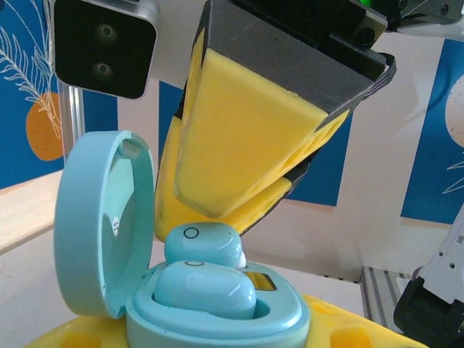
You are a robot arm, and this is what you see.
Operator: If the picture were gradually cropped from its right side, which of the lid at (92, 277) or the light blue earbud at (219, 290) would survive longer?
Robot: the lid
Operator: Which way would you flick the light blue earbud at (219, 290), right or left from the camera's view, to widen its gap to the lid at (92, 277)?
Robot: right
